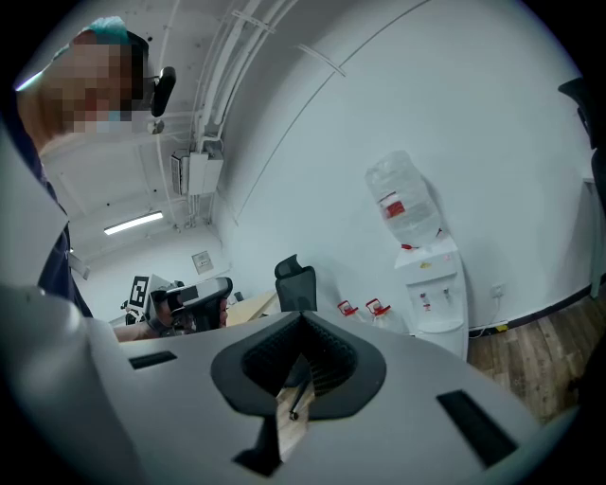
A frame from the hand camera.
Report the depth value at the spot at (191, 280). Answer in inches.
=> About 121.3 in.
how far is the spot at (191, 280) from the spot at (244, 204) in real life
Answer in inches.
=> About 108.3 in.
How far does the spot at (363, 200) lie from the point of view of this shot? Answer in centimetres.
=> About 90.2 cm.
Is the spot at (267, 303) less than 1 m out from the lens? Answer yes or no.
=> No.
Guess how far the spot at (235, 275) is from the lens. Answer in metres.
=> About 3.572 m.
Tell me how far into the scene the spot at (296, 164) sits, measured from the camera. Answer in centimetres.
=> About 119.1 cm.
